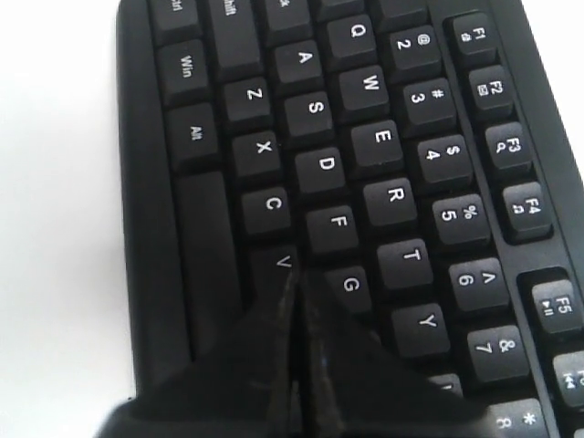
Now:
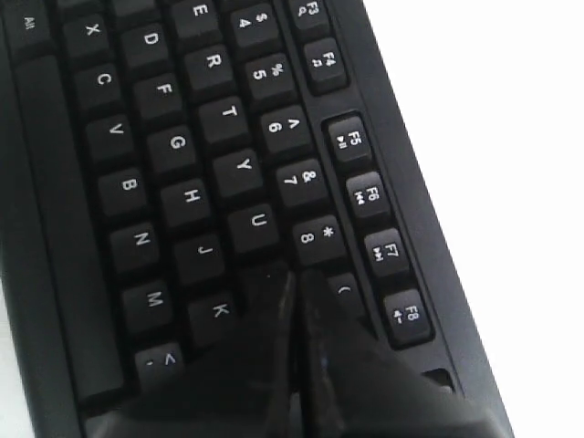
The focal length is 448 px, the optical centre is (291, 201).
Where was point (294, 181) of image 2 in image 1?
[487, 348]
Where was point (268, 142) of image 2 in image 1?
[457, 297]
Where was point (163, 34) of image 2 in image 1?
[340, 158]
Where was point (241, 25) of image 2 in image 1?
[428, 156]
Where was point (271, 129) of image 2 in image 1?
[461, 281]
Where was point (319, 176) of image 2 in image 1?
[519, 347]
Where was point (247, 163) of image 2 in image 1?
[431, 319]
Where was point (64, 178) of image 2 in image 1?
[222, 310]
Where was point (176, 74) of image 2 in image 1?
[351, 203]
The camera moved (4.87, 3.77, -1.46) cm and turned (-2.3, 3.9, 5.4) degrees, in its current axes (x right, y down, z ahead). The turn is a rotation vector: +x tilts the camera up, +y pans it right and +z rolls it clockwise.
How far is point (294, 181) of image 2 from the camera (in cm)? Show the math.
Match in image 1: (487, 348)
Lens distortion: small
With the camera's turn undone = (487, 348) rotated by (2.3, -3.9, -5.4) degrees = (461, 308)
Parallax in x = 461 - 294 = 167 px
Pixels from centre = 461 - 291 = 170 px
Depth = (focal length · move right - pixels from centre · move ahead) / parallax = (448 · 4.87 - 170 · (-1.46)) / 167 = (2181.76 - (-248.2)) / 167 = 2429.96 / 167 = 14.6 cm
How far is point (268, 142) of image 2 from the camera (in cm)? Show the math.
Match in image 1: (457, 297)
Lens distortion: small
With the camera's turn undone = (457, 297) rotated by (2.3, -3.9, -5.4) degrees = (429, 262)
Parallax in x = 429 - 268 = 161 px
Pixels from centre = 429 - 291 = 138 px
Depth = (focal length · move right - pixels from centre · move ahead) / parallax = (448 · 4.87 - 138 · (-1.46)) / 161 = (2181.76 - (-201.48)) / 161 = 2383.24 / 161 = 14.8 cm
